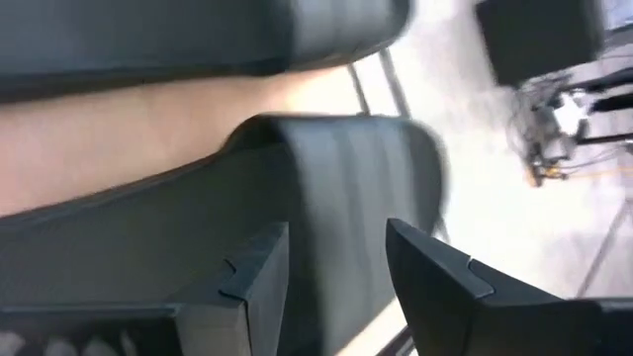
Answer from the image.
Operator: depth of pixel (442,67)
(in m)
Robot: 2.0 metres
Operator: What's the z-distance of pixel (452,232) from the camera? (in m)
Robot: 2.0 metres
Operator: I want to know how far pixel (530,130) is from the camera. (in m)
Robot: 2.7 metres
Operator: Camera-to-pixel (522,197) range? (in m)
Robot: 2.5 metres
